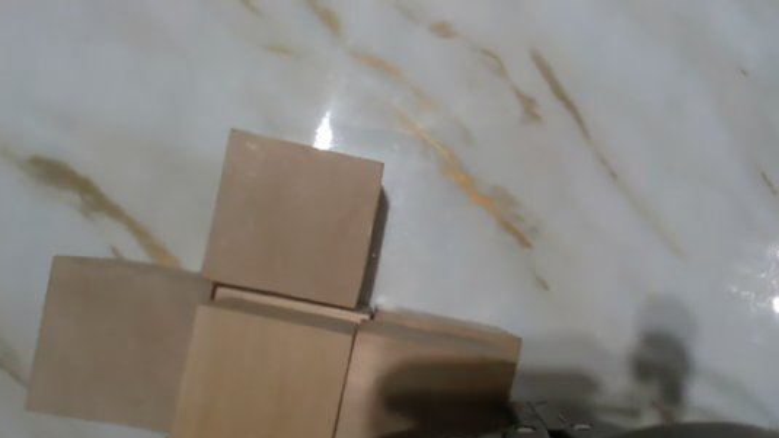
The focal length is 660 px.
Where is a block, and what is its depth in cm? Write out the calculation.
Location: (289, 239)
Endpoints: (217, 204), (372, 236)
Apparent size = √((372 − 217)² + (236 − 204)²) = 158 px
True size ≈ 5.9 cm
Distance from the camera = focal length × true size / apparent size = 660 × 5.9 / 158 = 24.6 cm
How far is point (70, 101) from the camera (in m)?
0.300
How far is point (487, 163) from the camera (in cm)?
31.2
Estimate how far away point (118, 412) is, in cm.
24.2
